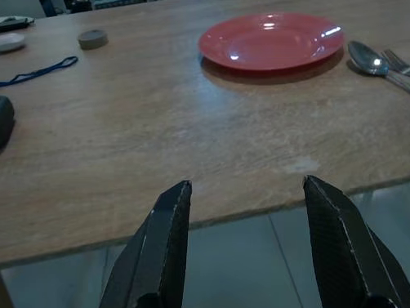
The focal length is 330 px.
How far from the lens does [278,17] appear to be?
0.52 m

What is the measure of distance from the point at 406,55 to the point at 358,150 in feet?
0.71

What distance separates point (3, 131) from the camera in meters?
0.36

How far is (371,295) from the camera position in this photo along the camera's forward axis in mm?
65

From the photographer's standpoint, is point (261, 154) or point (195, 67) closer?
point (261, 154)

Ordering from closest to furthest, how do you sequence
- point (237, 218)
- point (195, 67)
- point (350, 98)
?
1. point (237, 218)
2. point (350, 98)
3. point (195, 67)

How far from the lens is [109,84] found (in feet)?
1.51

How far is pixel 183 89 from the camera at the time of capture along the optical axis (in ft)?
1.38

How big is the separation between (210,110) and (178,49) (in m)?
0.20

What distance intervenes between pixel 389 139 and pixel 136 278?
0.959 ft

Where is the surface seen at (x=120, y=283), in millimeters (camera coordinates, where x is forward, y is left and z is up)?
(71, 17, -27)

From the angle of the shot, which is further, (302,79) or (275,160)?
(302,79)

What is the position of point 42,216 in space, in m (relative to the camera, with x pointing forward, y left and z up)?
(0.279, 0.129, -0.050)

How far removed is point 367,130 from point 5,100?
0.38 metres

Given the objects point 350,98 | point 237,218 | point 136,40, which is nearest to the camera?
point 237,218

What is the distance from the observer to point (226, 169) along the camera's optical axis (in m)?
0.29

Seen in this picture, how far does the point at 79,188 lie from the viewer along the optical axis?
30.0 cm

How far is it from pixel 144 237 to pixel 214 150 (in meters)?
0.24

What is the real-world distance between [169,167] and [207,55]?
0.21 meters

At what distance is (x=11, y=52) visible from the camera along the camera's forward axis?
0.61 metres

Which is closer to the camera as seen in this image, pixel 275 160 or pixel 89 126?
pixel 275 160

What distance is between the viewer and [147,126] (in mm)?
365

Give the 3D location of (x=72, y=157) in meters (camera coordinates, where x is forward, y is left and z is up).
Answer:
(0.338, 0.129, -0.004)
